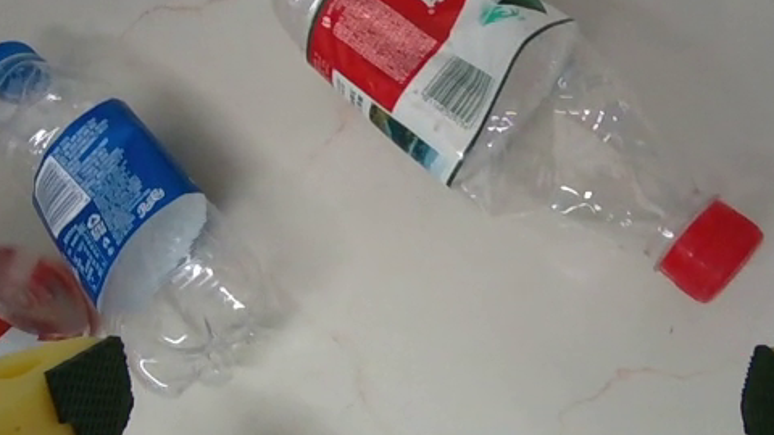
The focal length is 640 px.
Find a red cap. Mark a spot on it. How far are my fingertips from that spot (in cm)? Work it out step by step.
Where the fingertips would meet: pixel (436, 373), depth ≈ 9.4 cm
Red cap: pixel (718, 242), depth ≈ 19.5 cm
Forward = object depth − fingertip depth = 19.5 − 9.4 = 10.1 cm
Right of the fingertips ≈ 8.9 cm
Down from the fingertips ≈ -0.4 cm
Distance = √(forward² + right² + down²) = √(10.1² + 8.9² + (-0.4)²) = 13.5 cm
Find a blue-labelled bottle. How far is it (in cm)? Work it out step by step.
Location: (174, 284)
Edges: (59, 249), (176, 163)
Span in the image = √((176 − 59)² + (249 − 163)²) = 145 px
Real span ≈ 6.9 cm
Depth = focal length × real span ÷ span in the image = 640 × 6.9 ÷ 145 = 30.5 cm
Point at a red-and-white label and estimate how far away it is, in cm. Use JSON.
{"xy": [418, 34], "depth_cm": 25.4}
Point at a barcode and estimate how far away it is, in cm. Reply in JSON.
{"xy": [60, 195], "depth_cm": 29.7}
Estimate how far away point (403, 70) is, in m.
0.25
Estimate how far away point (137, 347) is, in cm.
25.9
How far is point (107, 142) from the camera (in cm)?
29.8
